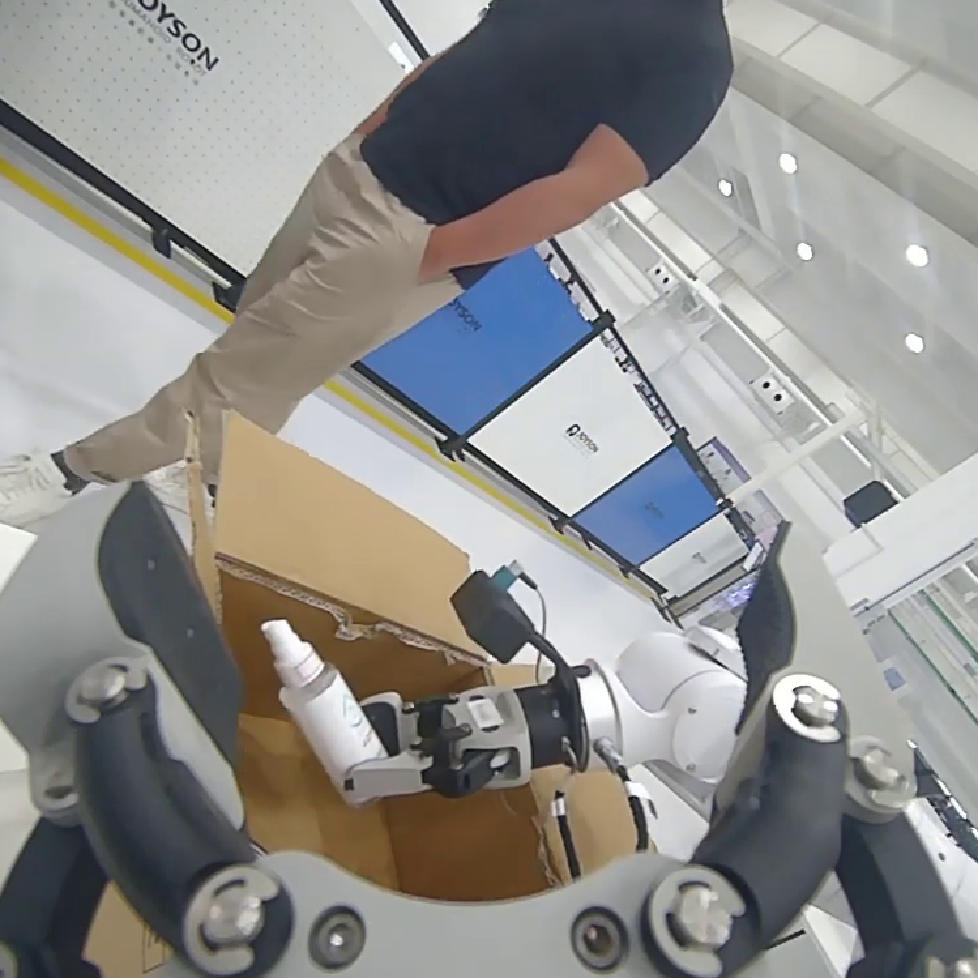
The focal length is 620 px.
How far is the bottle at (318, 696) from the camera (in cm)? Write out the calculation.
Real span ≈ 3.9 cm
Opposite edges: (290, 715), (344, 680)
Apparent span = √((344 − 290)² + (715 − 680)²) = 64 px
Distance from the camera = focal length × real span ÷ apparent span = 620 × 3.9 ÷ 64 = 37.8 cm
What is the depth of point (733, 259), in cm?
640.7
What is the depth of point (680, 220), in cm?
667.4
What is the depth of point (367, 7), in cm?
185.2
